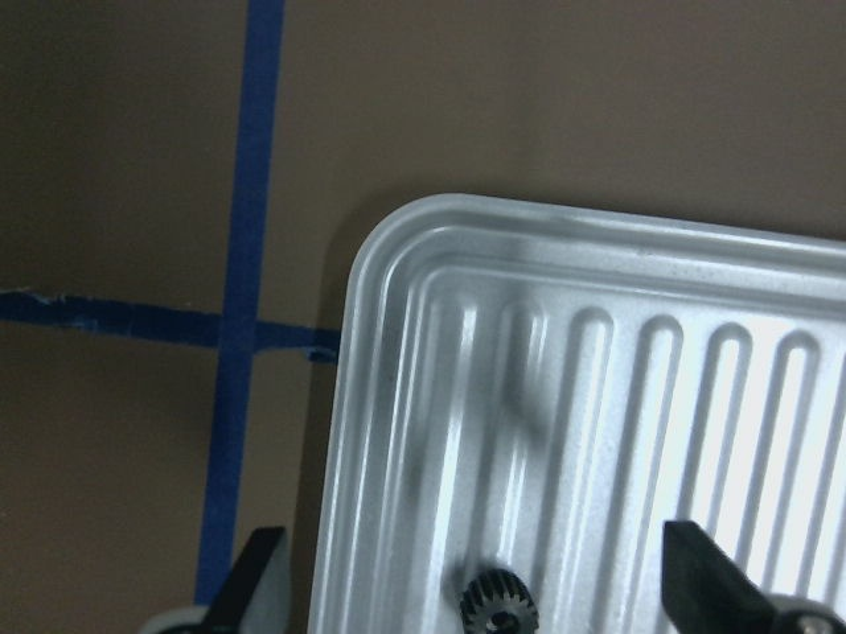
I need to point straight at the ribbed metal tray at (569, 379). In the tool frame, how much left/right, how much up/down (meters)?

Right 0.030 m; up 0.037 m

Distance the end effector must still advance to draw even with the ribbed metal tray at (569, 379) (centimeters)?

2.3 cm

